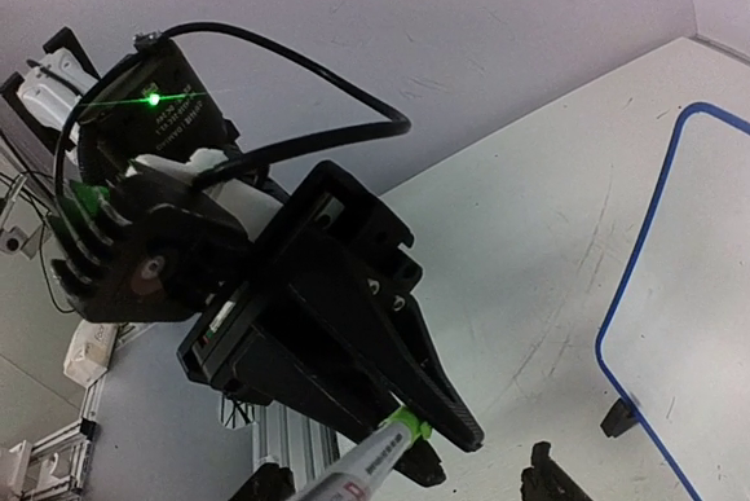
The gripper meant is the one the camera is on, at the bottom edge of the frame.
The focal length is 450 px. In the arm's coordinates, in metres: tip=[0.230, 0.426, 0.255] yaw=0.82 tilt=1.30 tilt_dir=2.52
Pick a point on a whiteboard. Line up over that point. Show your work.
Whiteboard: pixel (714, 337)
Spot straight below the gripper: (414, 484)
Gap right in the picture ≈ 0.129 m
Gap up in the picture ≈ 0.092 m
Picture right, in the arm's axes = (cos(yaw), sin(yaw)) = (cos(0.82), sin(0.82)) = (0.682, 0.731)
Picture up, in the arm's axes = (-sin(yaw), cos(yaw)) = (-0.731, 0.682)
Move = gap right × picture right + gap up × picture up = 0.129 × (0.682, 0.731) + 0.092 × (-0.731, 0.682) = (0.021, 0.157) m
Target = tip + move = (0.230, 0.426) + (0.021, 0.157) = (0.251, 0.583) m
Distance to move = √(0.021² + 0.157²) = 0.158 m
Lined up before the move (within 0.02 m)? 0.158 ≥ 0.02, so no
